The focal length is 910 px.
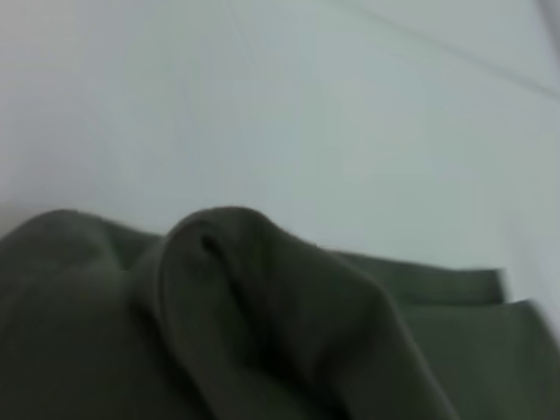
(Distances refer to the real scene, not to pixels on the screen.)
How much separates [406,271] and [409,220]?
0.040m

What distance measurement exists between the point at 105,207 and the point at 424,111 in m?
0.316

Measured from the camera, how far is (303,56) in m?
0.498

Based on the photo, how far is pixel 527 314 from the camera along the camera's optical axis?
57.6 cm

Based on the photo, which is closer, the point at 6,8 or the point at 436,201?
the point at 6,8

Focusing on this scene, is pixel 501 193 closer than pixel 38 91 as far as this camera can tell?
No

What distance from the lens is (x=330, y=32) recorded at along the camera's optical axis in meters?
0.535

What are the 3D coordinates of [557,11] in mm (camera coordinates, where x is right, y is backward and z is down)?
(277, -910, -199)

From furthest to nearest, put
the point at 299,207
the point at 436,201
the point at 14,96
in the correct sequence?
the point at 436,201
the point at 299,207
the point at 14,96

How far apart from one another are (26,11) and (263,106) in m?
0.139

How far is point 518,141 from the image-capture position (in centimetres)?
72.1

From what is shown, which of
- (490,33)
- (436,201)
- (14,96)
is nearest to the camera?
(14,96)

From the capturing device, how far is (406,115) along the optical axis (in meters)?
0.574

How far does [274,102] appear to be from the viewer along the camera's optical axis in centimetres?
45.3

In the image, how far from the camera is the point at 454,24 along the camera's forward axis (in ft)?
2.342

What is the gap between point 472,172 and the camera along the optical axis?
2.042ft

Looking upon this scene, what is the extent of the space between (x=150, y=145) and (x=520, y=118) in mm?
457

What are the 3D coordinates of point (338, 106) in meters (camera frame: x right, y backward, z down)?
(0.033, -0.505, -0.058)

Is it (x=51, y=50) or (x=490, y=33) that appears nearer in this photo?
(x=51, y=50)

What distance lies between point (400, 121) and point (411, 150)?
0.019 m

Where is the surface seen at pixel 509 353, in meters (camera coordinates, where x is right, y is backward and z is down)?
(0.132, -0.536, 0.082)

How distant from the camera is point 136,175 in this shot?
35.2 cm

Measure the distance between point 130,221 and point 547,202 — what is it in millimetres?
456
